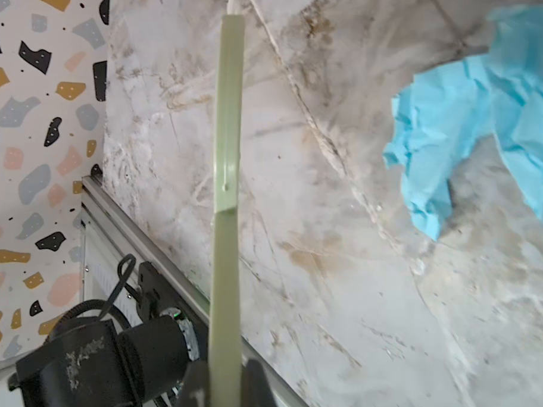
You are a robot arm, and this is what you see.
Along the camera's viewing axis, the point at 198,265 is 40 centimetres out.
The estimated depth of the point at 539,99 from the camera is 17 centimetres.
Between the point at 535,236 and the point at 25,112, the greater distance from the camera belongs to the point at 25,112.
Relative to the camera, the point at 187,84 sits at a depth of 36 centimetres.
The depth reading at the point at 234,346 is 10 centimetres.
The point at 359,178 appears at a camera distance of 25 centimetres.
